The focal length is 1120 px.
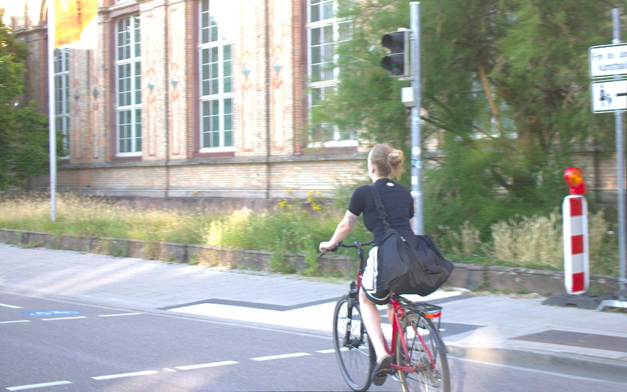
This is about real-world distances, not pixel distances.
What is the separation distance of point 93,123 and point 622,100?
2592 cm

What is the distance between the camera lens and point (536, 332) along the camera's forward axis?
10.6 m

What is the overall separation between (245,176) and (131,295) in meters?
13.1

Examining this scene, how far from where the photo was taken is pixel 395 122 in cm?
1553

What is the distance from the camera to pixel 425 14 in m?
13.7

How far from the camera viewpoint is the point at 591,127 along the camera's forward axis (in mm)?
13322

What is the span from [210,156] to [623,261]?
58.3 ft

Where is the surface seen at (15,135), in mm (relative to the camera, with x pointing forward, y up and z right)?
(33438, 1684, -8839)

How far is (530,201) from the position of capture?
14.3m

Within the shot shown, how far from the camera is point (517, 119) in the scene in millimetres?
16339

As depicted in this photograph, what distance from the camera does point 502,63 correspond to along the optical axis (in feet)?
54.4

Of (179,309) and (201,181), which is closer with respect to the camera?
(179,309)

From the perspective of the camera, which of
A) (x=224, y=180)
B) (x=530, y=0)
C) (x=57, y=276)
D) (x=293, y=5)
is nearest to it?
(x=530, y=0)

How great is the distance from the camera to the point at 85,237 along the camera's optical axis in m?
22.1

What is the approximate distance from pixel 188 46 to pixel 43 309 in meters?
17.5

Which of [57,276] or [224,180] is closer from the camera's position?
[57,276]

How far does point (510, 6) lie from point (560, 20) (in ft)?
2.64

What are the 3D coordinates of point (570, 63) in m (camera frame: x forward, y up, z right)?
(13.77, 1.57, 3.19)

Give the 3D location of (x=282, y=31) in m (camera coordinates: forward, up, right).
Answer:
(26.86, 3.83, -0.70)

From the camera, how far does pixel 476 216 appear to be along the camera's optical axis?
14684 mm

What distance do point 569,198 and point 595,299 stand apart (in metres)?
2.53

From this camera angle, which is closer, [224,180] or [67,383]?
[67,383]

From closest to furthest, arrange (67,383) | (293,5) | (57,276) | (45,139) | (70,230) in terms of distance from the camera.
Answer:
(67,383)
(57,276)
(70,230)
(293,5)
(45,139)
